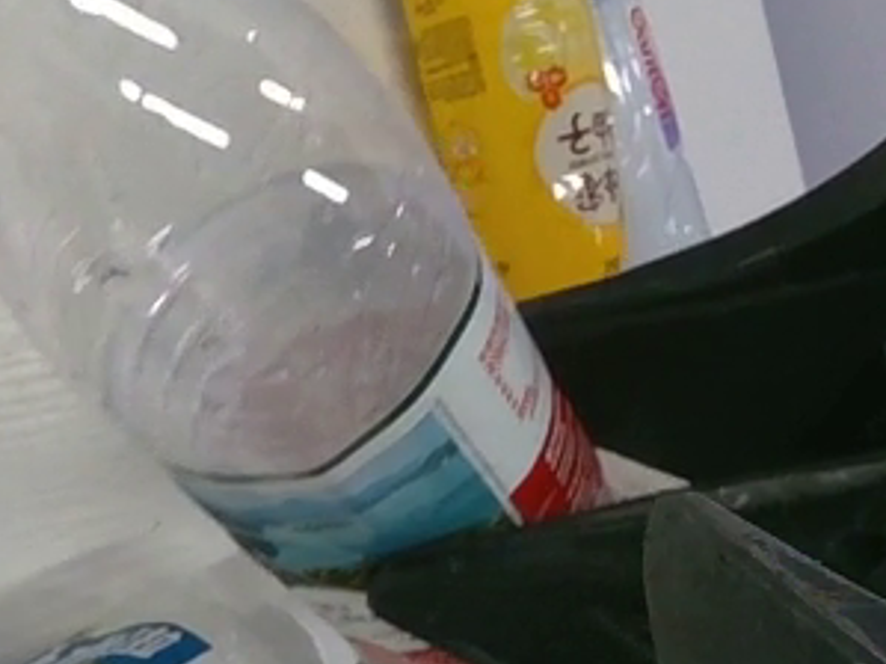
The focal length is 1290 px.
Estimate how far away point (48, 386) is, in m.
0.371
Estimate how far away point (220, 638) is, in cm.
33.0
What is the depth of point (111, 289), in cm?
16.4
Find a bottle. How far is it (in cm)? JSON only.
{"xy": [220, 235], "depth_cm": 16.3}
